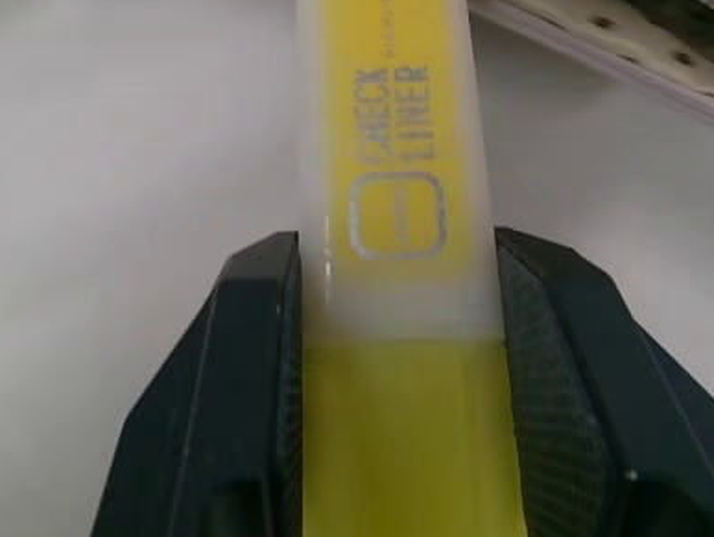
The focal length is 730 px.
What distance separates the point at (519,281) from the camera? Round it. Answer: 8 centimeters.
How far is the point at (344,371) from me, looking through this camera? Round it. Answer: 8 centimeters.
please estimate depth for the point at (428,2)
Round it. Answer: 10 centimeters.
